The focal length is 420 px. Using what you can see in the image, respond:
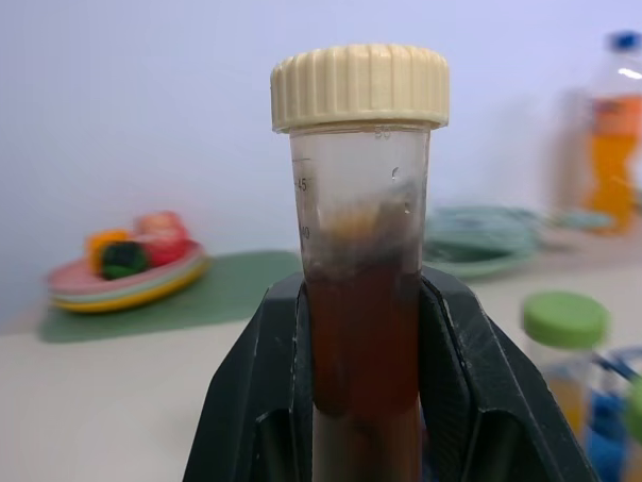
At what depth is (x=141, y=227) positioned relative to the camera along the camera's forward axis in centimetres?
57.1

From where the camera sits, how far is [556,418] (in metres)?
0.06

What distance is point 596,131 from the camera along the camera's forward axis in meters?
0.53

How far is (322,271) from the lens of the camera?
79mm

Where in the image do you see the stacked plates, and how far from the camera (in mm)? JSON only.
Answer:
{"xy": [129, 280], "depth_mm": 481}

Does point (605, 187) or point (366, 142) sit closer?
point (366, 142)

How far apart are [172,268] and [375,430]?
47.6 centimetres

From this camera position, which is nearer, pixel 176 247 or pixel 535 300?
pixel 535 300

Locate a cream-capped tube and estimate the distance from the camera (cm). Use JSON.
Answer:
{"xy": [360, 254], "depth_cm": 7.5}

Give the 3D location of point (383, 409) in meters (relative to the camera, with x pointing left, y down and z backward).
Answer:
(-0.012, 0.033, -0.083)

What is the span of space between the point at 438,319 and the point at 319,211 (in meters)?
0.03

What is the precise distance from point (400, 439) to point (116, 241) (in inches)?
20.80

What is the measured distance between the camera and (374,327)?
7.8cm

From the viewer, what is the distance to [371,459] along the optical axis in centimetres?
8.6

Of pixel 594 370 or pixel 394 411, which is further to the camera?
pixel 594 370

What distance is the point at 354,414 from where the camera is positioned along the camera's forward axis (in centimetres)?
8.3

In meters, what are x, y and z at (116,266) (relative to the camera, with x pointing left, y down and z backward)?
(0.247, 0.031, -0.505)

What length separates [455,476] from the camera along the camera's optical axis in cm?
6.4

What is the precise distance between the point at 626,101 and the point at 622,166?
80 mm
